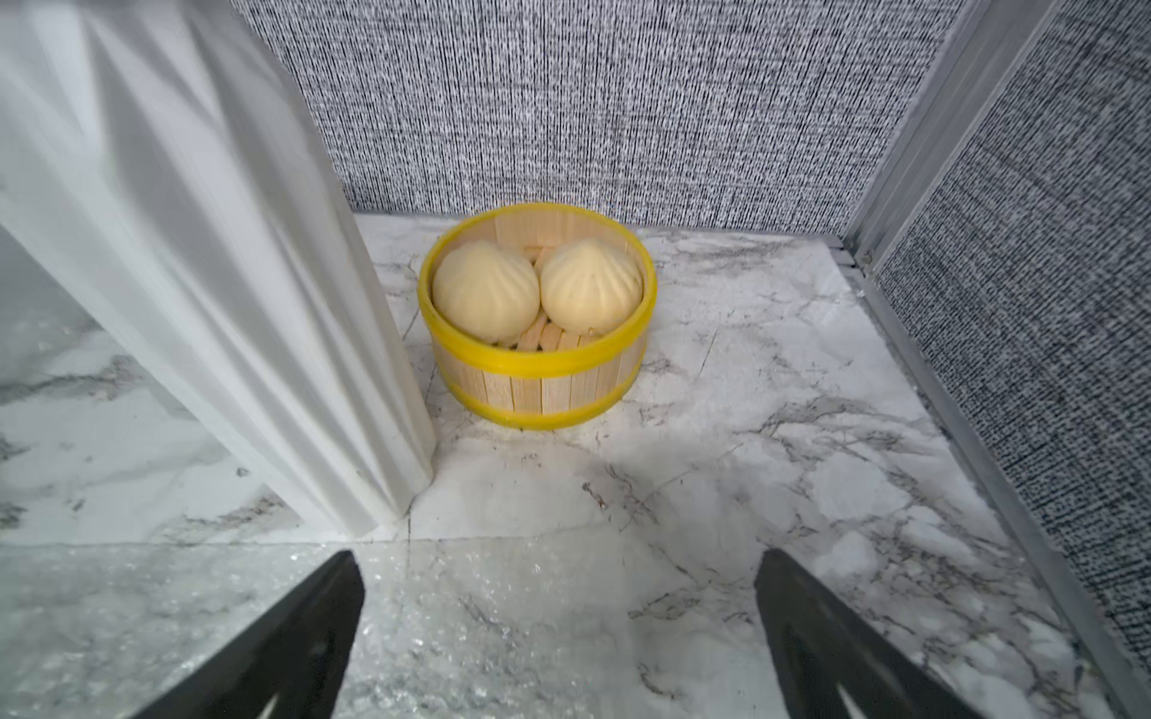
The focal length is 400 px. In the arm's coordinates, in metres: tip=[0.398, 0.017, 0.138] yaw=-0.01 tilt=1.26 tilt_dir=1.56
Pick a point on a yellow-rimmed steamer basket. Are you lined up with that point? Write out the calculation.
Yellow-rimmed steamer basket: pixel (535, 373)
Where the gripper would land if it went straight down: (557, 679)
Error right in the image ≈ -0.015 m
Error up in the image ≈ 0.119 m
Image right, in the arm's axes = (cos(yaw), sin(yaw)) = (cos(-0.01), sin(-0.01)) = (1.000, -0.010)
Image up, in the arm's axes = (-sin(yaw), cos(yaw)) = (0.010, 1.000)
Move = error right × image right + error up × image up = -0.015 × (1.000, -0.010) + 0.119 × (0.010, 1.000) = (-0.014, 0.119) m
Target = tip + move = (0.398, 0.017) + (-0.014, 0.119) = (0.384, 0.136) m
Distance to move = √((-0.014)² + 0.119²) = 0.120 m
Lined up (within 0.02 m)? 0.120 ≥ 0.02, so no
